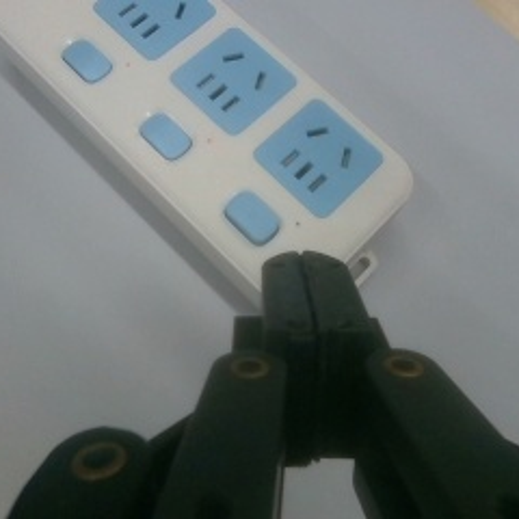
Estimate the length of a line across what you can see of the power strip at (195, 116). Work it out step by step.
Actual span ≈ 7.3 cm
Endpoints: (132, 180), (270, 42)
Apparent span = sqrt((270 - 132)^2 + (180 - 42)^2) = 195 px
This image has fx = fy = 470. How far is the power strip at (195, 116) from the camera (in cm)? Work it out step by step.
Distance = focal length * actual span / apparent span = 470 * 7.3 / 195 = 17.6 cm
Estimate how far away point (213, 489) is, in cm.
5.0
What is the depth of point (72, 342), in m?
0.171
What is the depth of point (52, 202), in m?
0.184
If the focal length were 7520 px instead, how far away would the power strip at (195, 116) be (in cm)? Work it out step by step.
Distance = focal length * actual span / apparent span = 7520 * 7.3 / 195 = 281.5 cm
